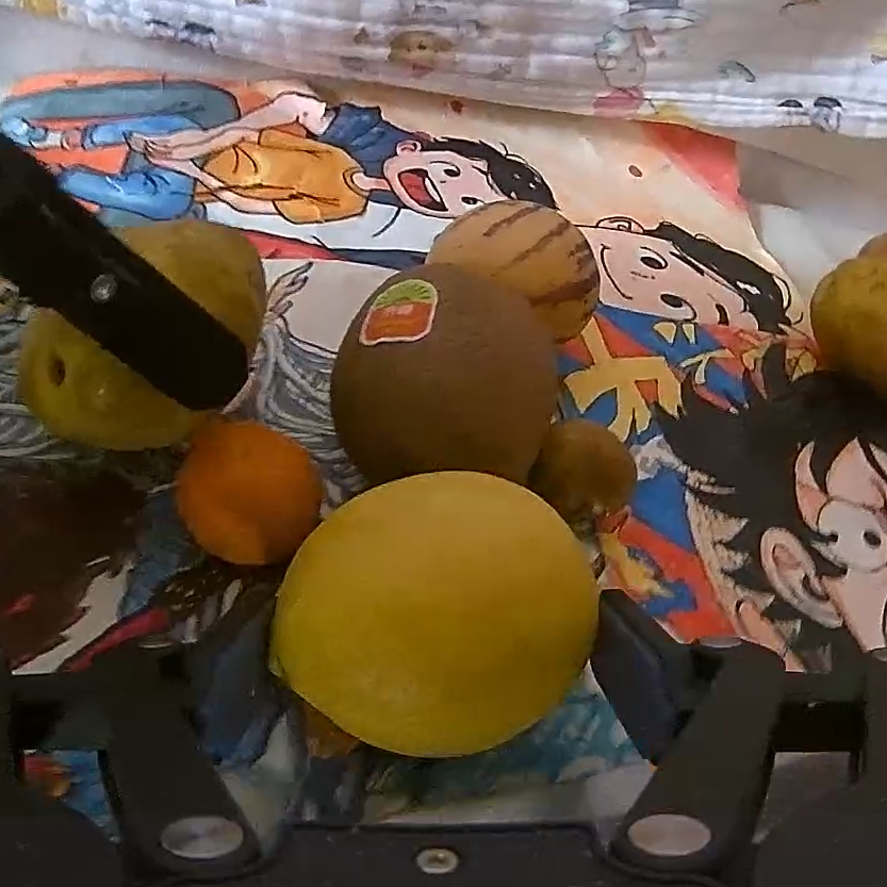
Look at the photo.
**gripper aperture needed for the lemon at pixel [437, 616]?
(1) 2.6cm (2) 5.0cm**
(2)

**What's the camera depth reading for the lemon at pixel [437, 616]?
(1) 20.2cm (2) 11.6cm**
(2)

